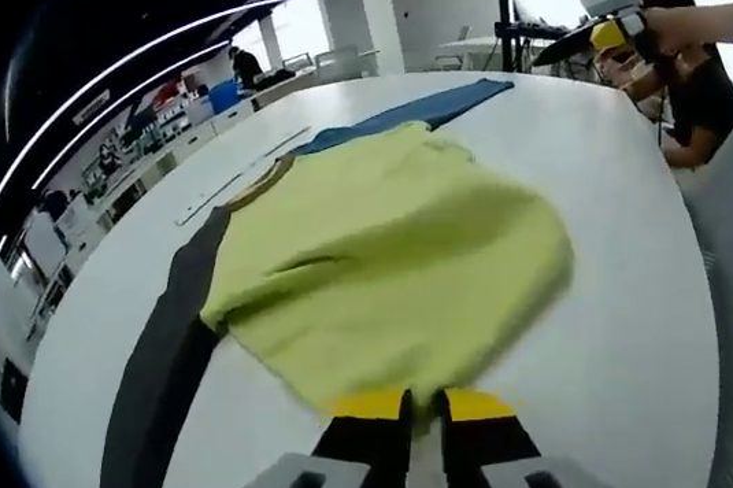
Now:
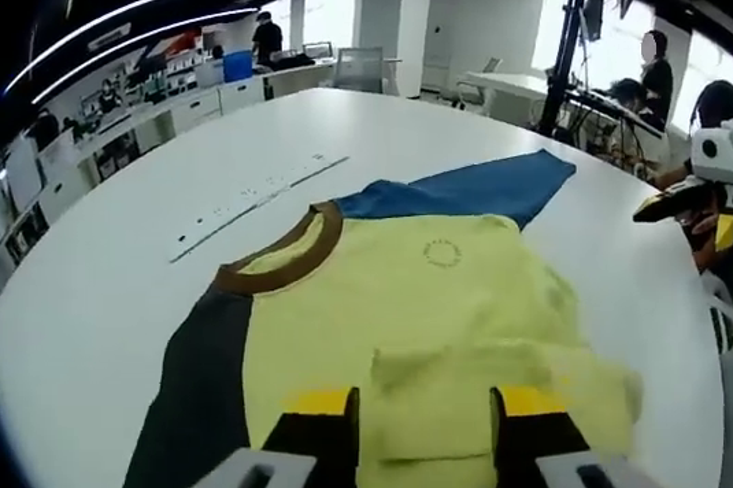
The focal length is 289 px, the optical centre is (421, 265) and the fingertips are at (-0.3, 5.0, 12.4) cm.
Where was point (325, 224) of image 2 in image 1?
[281, 164]
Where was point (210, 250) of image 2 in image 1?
[208, 207]
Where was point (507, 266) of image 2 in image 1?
[422, 155]
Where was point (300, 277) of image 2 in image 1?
[261, 194]
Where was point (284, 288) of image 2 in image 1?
[250, 204]
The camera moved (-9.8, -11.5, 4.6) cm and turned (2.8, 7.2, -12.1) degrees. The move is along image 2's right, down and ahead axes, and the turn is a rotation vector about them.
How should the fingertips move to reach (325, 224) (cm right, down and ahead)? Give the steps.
Match in image 1: (281, 164)
Lens distortion: too large to triangulate
Depth by eye ~ 26.6 cm
Right of the camera ~ -9.2 cm
Down from the camera ~ -3.9 cm
Offset = (right, down, depth) - fingertips = (-9.2, -3.9, 26.6) - (-0.3, 5.0, 12.4) = (-8.9, -8.9, 14.2) cm
If I closed now, would that point be between the fingertips? no
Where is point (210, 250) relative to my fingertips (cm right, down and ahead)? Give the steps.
Match in image 1: (208, 207)
Lens distortion: too large to triangulate
Depth by eye ~ 23.7 cm
Right of the camera ~ -21.5 cm
Down from the camera ~ -1.5 cm
Offset = (right, down, depth) - fingertips = (-21.5, -1.5, 23.7) - (-0.3, 5.0, 12.4) = (-21.2, -6.5, 11.3) cm
If I closed now, would that point be between the fingertips? no
